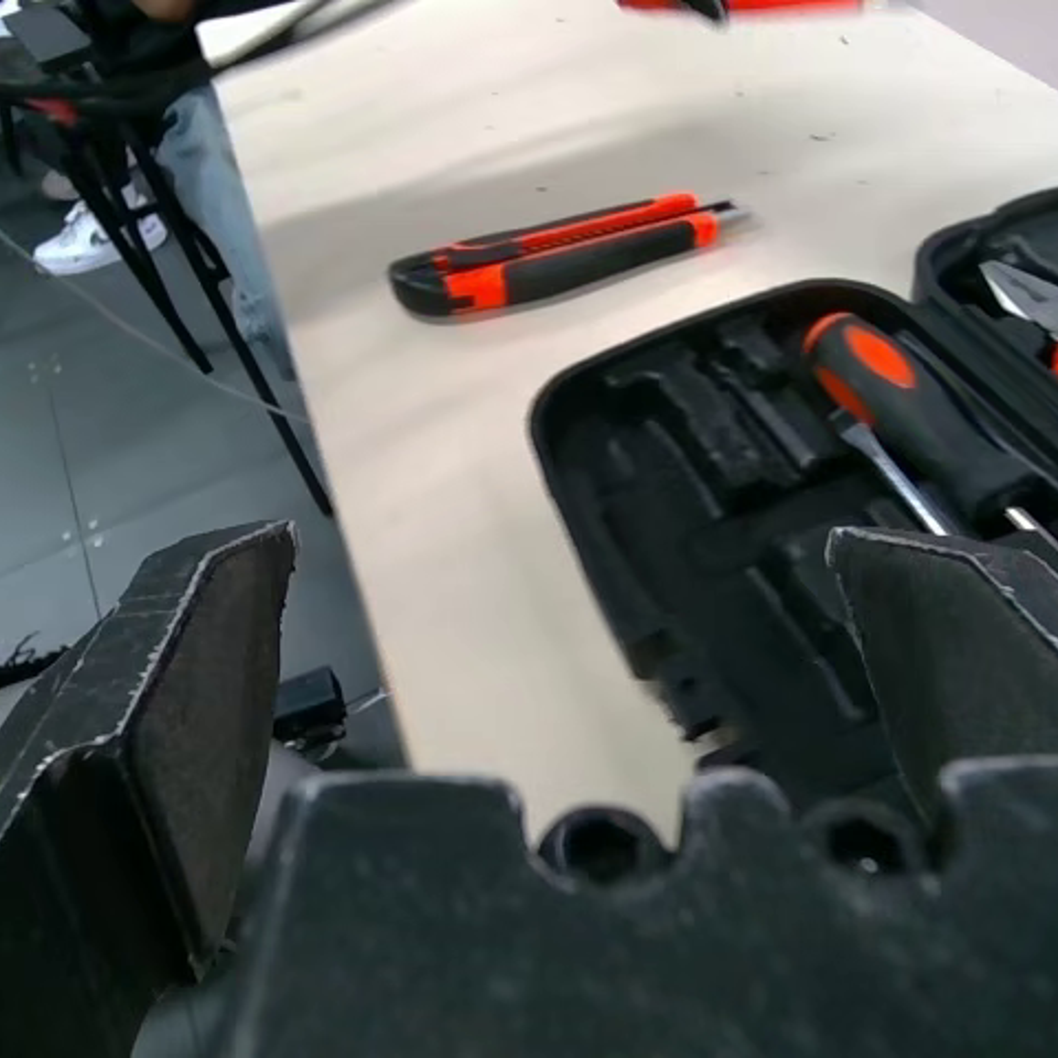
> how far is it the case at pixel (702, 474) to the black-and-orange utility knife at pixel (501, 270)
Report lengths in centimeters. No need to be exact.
I'd say 13 centimeters.
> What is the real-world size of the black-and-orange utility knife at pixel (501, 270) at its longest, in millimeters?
Around 153 millimeters long.
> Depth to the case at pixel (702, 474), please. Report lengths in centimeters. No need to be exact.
That's 28 centimeters.
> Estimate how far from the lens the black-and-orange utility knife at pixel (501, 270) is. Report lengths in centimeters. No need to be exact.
It's 35 centimeters away.
